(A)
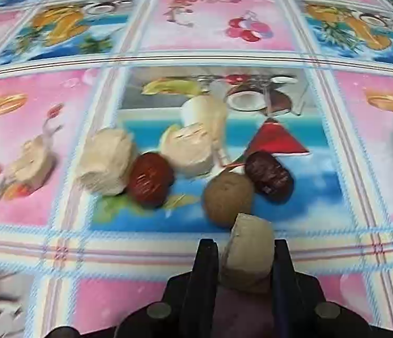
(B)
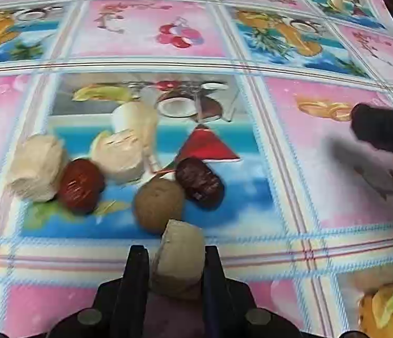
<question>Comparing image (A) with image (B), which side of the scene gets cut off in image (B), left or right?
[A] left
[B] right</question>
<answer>[A]</answer>
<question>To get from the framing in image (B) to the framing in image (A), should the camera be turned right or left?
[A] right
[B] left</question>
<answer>[B]</answer>
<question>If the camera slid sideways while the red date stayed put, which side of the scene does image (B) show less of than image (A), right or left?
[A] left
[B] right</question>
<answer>[A]</answer>
